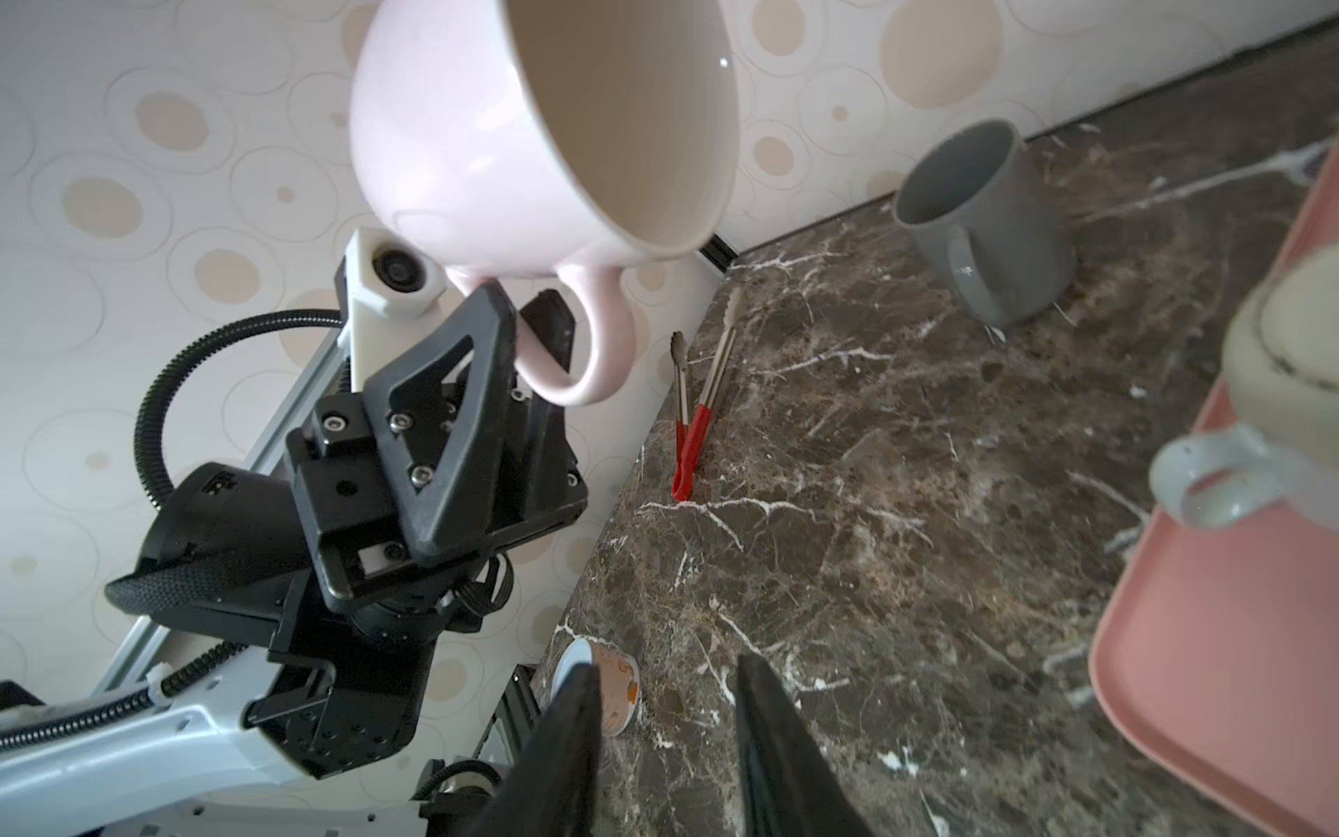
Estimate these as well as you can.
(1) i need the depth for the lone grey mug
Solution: 29.8 cm
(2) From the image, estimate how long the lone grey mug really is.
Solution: 13.4 cm
